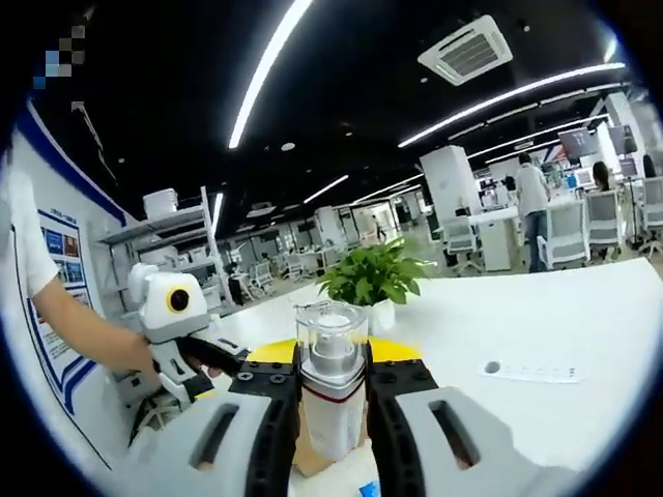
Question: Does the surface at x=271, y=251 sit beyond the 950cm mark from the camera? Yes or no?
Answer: No.

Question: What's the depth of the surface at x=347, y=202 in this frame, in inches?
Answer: 232.5in.

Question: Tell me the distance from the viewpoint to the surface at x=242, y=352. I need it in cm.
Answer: 18.4cm.

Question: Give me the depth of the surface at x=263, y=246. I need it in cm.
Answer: 599.9cm.

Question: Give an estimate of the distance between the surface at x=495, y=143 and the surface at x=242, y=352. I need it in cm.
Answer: 701.1cm.

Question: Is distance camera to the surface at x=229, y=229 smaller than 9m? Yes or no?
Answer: Yes.

